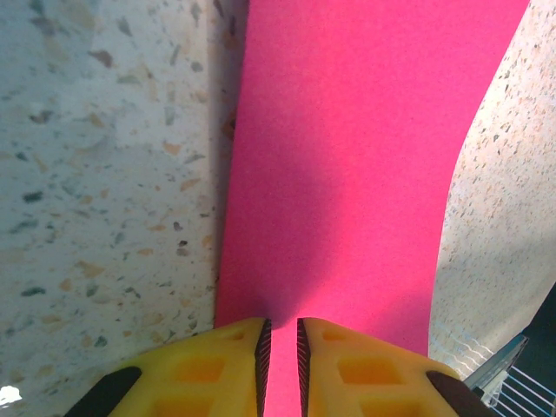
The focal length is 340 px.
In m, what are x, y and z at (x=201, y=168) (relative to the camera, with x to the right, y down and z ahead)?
(-0.014, -0.007, 0.061)

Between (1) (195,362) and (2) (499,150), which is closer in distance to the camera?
(1) (195,362)

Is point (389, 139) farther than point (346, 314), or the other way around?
point (346, 314)

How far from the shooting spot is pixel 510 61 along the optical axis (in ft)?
0.386

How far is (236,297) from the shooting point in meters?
0.080

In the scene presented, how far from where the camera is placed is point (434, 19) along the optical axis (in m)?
0.081

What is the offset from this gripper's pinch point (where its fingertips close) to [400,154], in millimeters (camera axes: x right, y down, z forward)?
(33, -49, 2)

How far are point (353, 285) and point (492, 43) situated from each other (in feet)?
0.280

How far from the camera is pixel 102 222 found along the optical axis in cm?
5.4

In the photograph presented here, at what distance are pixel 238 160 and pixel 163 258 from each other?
0.023 m

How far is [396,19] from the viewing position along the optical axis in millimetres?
74

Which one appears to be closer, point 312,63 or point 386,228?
point 312,63

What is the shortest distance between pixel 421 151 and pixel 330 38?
0.168ft

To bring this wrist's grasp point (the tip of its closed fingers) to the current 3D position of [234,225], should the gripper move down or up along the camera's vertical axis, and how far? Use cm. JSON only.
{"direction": "up", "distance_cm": 3.1}

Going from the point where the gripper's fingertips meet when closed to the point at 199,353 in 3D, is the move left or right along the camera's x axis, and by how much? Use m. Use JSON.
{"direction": "left", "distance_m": 0.017}

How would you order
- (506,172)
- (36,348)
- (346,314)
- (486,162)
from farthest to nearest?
(506,172) > (486,162) > (346,314) > (36,348)

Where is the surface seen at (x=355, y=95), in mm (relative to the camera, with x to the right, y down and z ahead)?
(18, -25, 76)

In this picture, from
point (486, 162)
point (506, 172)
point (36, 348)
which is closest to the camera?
point (36, 348)

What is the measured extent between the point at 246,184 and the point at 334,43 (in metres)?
0.033

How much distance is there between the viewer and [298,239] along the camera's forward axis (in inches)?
3.31

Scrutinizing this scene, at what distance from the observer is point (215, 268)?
7.4 cm

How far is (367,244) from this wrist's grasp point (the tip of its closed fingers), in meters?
0.036

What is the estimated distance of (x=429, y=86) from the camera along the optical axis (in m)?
0.091

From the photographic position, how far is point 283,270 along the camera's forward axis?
0.085m

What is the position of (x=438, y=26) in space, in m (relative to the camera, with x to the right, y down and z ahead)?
(0.040, -0.045, 0.083)

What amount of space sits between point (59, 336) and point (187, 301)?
0.077 feet

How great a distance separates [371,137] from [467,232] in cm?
11.0
